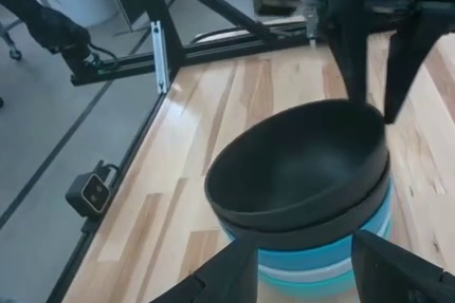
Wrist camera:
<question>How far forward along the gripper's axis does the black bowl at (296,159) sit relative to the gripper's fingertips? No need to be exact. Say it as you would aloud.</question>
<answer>Twenty-one centimetres.</answer>
